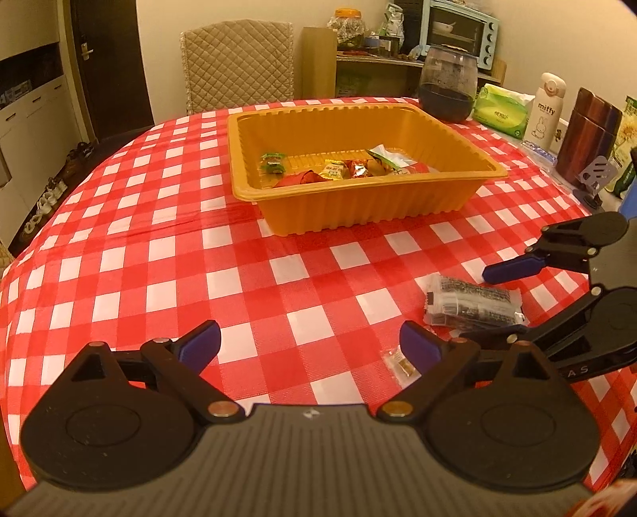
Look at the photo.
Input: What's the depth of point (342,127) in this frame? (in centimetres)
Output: The z-distance from the camera to point (342,127) is 38.0 centimetres.
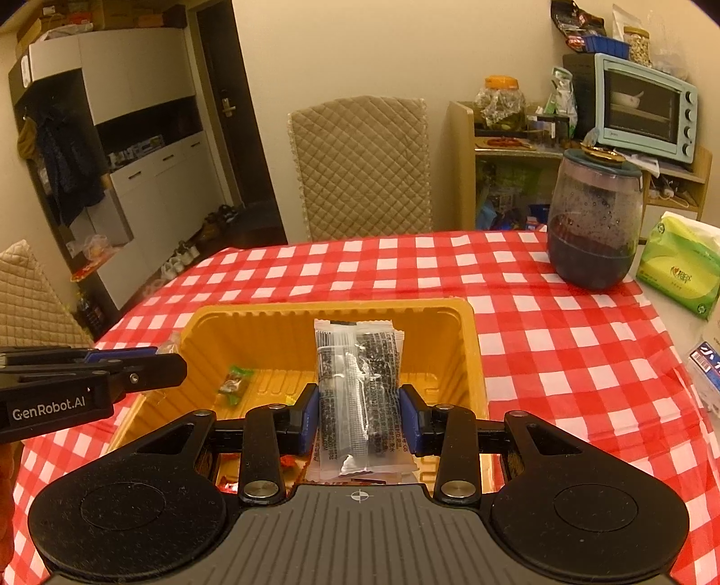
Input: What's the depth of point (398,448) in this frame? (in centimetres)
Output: The z-distance from the camera to point (398,448) is 12.4 centimetres.
